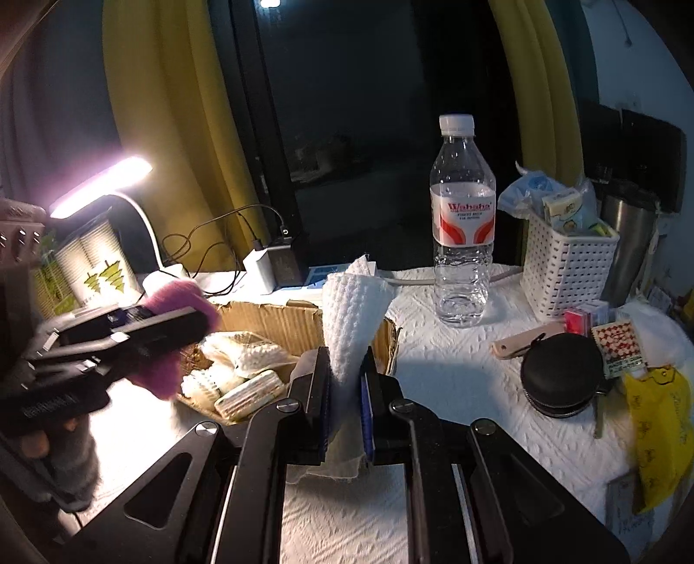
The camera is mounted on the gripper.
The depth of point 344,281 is 4.7 inches.
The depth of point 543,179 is 9.2 inches.
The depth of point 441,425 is 2.7 inches.
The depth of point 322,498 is 6.3 inches.
